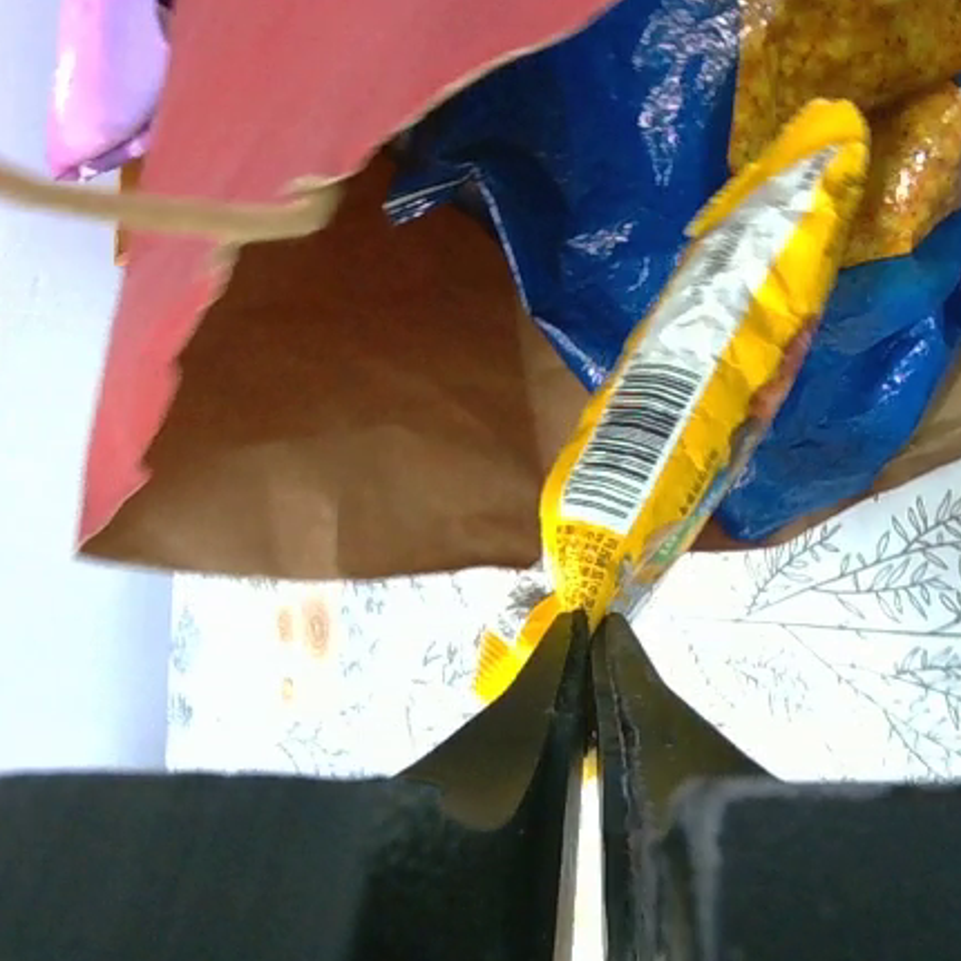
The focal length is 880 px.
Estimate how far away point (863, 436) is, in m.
0.200
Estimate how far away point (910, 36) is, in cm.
16.8
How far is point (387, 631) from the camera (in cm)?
41.2
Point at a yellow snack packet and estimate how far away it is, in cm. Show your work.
Position in the image: (664, 439)
Opposite edges: (566, 608), (854, 108)
Size in pixels = √((854 − 566)² + (608 − 108)²) = 577 px
True size ≈ 9.9 cm
Depth = focal length × true size ÷ size in pixels = 880 × 9.9 ÷ 577 = 15.1 cm
